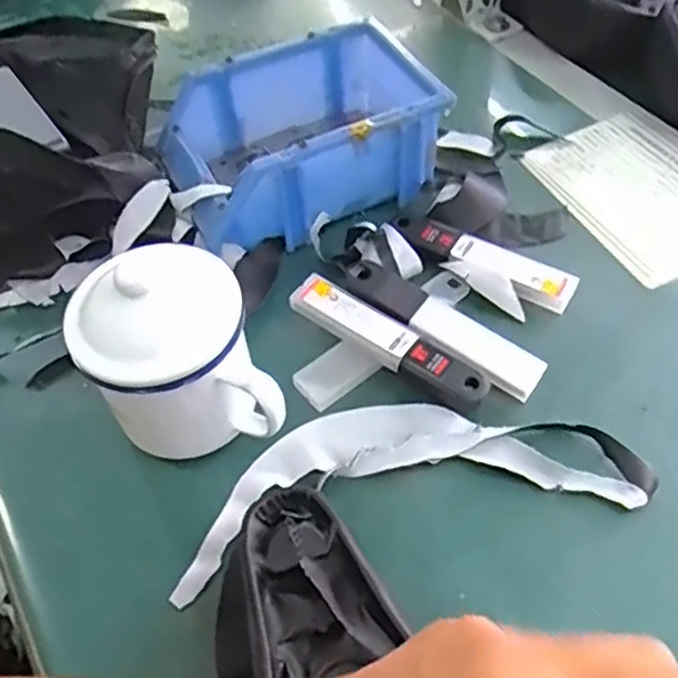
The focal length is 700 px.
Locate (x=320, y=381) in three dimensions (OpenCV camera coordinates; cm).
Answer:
(-1.1, 2.5, 40.5)

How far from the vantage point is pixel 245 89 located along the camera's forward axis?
510mm

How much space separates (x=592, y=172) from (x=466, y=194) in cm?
11.0

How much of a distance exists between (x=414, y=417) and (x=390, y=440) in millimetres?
21

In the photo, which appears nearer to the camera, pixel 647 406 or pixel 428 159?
pixel 647 406

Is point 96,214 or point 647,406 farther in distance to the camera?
point 96,214

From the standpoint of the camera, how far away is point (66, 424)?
429 mm

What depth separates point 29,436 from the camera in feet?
1.40

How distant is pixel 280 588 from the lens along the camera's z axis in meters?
0.31

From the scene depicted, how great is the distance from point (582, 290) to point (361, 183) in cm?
16.2

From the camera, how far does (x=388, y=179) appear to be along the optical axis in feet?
1.61

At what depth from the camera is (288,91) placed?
1.740 feet

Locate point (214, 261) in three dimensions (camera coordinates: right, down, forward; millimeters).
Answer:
(-61, -38, 346)

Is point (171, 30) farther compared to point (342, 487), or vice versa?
point (171, 30)

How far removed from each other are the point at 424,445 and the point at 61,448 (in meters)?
0.22

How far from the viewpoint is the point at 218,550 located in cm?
35.3

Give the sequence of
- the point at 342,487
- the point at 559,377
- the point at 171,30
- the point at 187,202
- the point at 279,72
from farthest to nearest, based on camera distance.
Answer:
1. the point at 171,30
2. the point at 279,72
3. the point at 187,202
4. the point at 559,377
5. the point at 342,487

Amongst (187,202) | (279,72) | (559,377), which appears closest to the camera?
(559,377)

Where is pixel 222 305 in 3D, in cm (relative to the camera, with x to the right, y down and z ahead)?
(-5.5, -1.6, 33.3)

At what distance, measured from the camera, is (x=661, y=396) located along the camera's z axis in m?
0.40

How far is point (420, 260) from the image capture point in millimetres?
454

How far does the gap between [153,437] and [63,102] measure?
34.1cm

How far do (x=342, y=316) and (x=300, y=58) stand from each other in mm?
218
